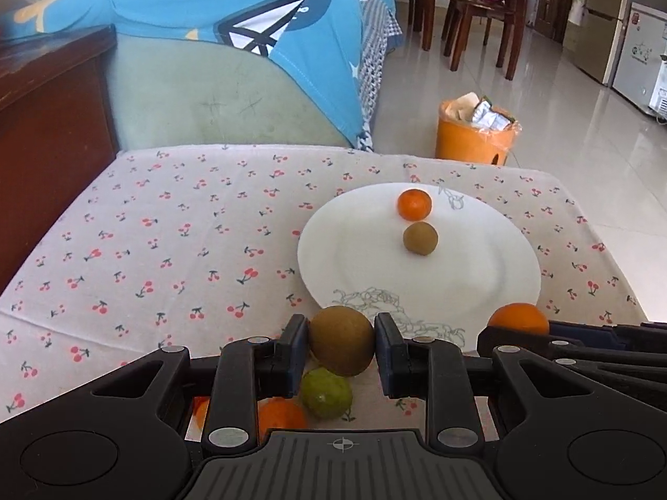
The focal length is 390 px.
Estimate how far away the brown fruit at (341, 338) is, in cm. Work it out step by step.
True size ≈ 2.7 cm
Opposite edges: (341, 306), (341, 376)
Size in pixels = 376 - 306 = 70 px
Depth = focal length × true size / size in pixels = 390 × 2.7 / 70 = 15.0 cm
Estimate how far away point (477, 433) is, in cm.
6.1
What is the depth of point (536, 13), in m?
3.895
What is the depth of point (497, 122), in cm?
78.4
